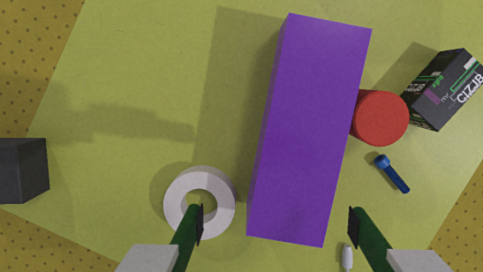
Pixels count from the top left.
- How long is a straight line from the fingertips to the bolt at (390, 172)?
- 15.3 cm
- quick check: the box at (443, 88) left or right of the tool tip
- right
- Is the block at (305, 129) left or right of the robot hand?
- right
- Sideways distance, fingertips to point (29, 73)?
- 20.9 cm left
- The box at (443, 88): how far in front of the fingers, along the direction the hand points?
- 9.0 cm
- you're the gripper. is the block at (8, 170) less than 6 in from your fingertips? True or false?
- false
